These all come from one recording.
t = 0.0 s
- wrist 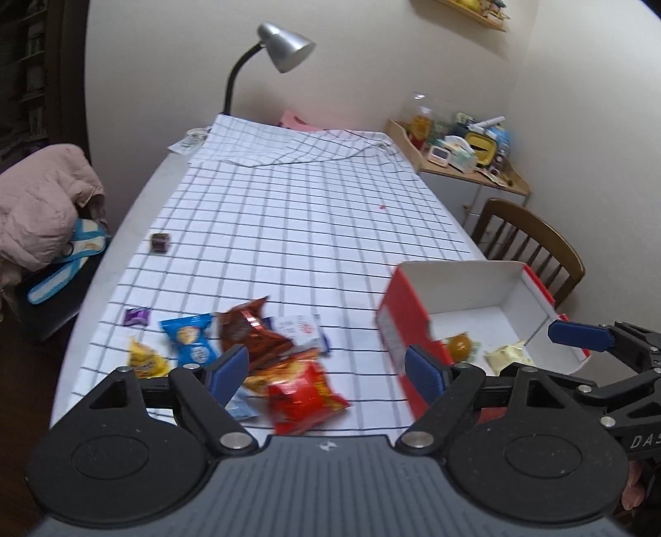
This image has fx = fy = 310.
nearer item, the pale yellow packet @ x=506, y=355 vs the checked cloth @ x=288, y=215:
pale yellow packet
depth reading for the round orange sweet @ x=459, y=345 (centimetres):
41.2
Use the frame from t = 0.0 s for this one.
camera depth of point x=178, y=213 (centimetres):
56.7
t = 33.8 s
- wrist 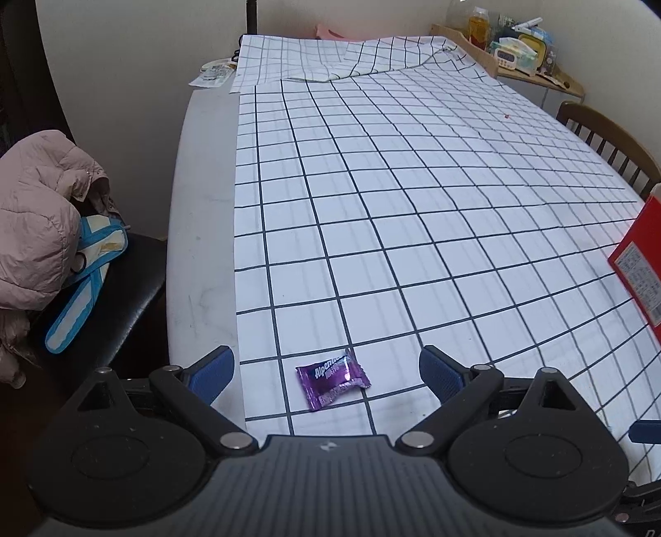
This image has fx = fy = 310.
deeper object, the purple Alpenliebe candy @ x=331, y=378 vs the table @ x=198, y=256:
table
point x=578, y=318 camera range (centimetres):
21.2
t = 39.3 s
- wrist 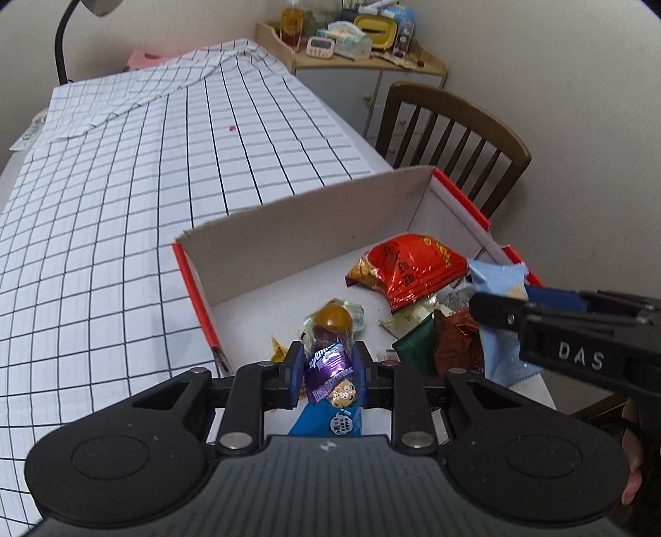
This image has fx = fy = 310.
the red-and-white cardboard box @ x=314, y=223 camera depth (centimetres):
29.4
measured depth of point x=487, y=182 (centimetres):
83.4
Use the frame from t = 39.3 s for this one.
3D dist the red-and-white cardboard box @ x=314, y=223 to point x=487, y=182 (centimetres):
77.7
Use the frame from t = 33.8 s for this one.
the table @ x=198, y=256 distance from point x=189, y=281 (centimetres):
2.6
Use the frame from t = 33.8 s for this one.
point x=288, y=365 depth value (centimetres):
19.2
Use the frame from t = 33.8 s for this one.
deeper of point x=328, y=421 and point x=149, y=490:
point x=328, y=421
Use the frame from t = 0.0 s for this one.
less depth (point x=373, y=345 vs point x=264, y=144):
point x=373, y=345
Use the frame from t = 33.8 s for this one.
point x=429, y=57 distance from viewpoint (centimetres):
64.1
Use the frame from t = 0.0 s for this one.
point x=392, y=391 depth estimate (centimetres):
37.2
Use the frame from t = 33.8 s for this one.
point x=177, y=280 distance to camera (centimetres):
23.0
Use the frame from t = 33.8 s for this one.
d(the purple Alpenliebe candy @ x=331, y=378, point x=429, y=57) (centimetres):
83.8
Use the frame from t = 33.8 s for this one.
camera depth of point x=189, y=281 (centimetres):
23.0
